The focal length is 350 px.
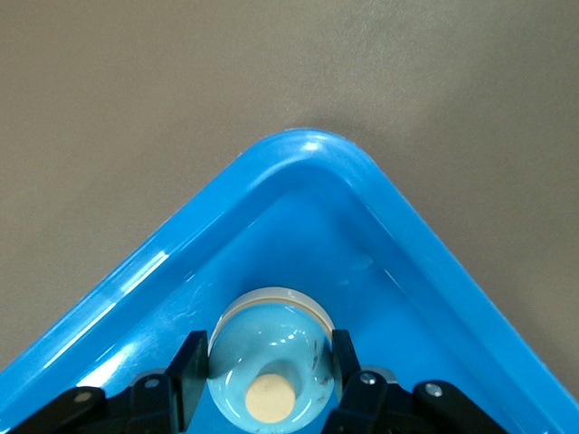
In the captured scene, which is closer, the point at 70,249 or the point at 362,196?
the point at 362,196

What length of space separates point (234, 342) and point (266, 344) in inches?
0.57

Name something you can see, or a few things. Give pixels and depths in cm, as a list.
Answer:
- light blue bell [270, 361]: 14.2 cm

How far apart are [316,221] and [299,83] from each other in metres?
0.067

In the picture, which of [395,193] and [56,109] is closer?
[395,193]

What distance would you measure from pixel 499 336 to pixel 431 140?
94 mm

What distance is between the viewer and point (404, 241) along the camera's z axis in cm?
14.6

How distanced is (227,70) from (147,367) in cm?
15.7

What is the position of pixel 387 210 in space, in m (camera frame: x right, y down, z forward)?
(0.040, -0.003, 0.144)

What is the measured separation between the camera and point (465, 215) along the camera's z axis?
174 millimetres

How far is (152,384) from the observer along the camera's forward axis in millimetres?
111

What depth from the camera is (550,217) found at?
0.568 feet

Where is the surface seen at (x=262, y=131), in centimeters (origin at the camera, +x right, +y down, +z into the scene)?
(-1.4, -4.3, 17.2)

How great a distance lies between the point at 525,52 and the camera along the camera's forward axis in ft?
0.543

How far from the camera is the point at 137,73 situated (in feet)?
0.559

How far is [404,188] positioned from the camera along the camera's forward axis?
173 mm

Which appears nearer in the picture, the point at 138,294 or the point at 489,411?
the point at 138,294

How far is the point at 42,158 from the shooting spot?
17.6 centimetres
